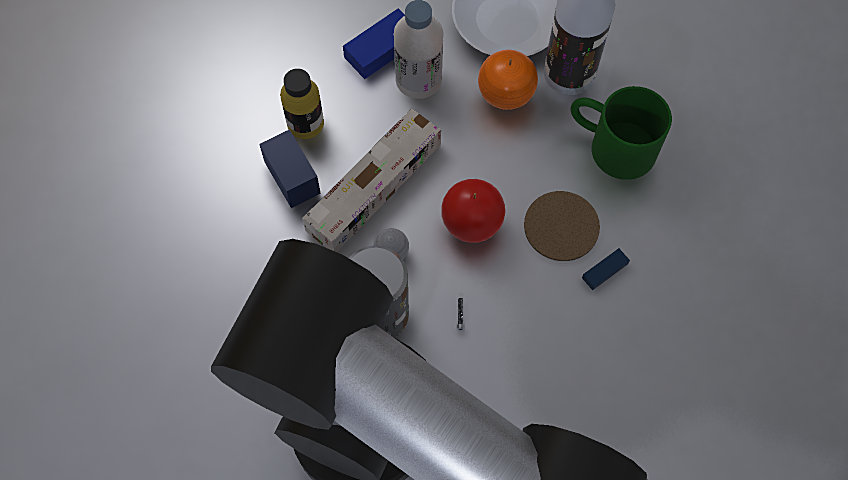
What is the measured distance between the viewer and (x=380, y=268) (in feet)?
3.468

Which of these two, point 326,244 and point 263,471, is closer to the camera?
point 263,471

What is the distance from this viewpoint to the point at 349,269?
2.732 feet

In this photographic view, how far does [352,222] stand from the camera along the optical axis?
1174 mm

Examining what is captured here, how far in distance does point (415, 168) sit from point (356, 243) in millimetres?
114

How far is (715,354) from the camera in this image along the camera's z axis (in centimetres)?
115.0

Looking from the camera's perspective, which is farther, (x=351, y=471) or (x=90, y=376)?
(x=90, y=376)

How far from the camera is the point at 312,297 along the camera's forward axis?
819 millimetres

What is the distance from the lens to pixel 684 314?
45.98 inches

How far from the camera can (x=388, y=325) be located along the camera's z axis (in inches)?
43.53

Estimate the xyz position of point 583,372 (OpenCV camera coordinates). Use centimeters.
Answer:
(17.3, 14.4, 114.1)

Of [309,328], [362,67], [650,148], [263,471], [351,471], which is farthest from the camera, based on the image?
[362,67]

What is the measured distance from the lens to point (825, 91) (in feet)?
4.207

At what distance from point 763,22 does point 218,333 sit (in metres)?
0.770

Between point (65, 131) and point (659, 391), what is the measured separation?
751mm

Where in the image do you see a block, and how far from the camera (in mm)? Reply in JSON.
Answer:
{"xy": [290, 168], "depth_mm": 1188}

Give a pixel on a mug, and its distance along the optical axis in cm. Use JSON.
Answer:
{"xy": [630, 124], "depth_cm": 125.9}

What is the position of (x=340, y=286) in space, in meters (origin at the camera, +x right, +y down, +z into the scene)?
(-0.066, 0.036, 0.827)

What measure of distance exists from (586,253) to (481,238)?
0.411ft
